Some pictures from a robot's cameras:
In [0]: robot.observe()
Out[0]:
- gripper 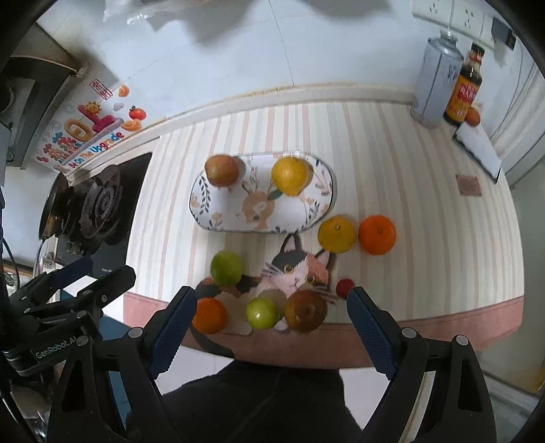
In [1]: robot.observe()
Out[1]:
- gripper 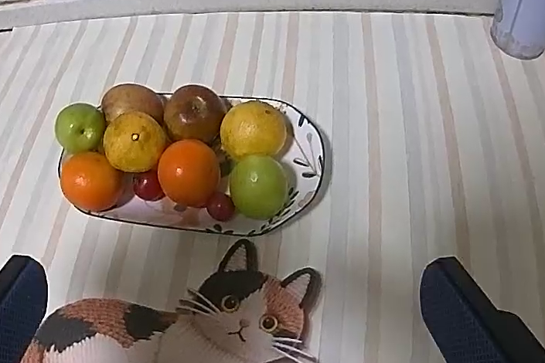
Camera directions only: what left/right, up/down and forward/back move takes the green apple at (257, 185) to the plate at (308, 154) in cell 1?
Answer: right: 2.1 inches, up: 0.9 inches, forward: 2.2 inches
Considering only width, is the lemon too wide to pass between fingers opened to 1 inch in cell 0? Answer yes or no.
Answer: yes
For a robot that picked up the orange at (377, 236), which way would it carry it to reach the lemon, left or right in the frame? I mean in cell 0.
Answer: left
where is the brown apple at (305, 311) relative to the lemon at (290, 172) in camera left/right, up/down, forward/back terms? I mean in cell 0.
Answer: right: 0.7 inches, down: 8.0 inches, back: 2.0 inches
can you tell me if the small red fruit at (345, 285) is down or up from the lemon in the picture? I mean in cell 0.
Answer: down
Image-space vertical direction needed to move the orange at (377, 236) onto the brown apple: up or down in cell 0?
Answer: down
